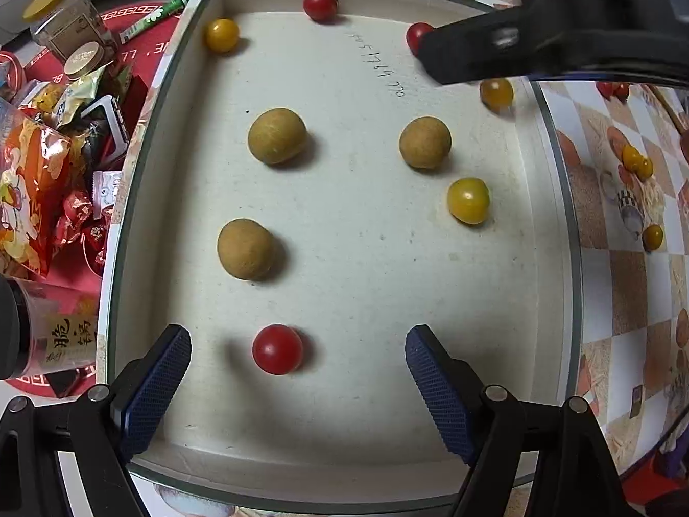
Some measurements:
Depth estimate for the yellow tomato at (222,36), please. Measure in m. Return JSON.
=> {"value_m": 0.159}
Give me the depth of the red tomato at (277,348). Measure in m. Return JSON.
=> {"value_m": 0.116}
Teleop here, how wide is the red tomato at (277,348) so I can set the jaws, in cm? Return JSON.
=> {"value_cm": 2.1}
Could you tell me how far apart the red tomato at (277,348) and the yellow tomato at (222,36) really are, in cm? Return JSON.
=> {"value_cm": 17.6}
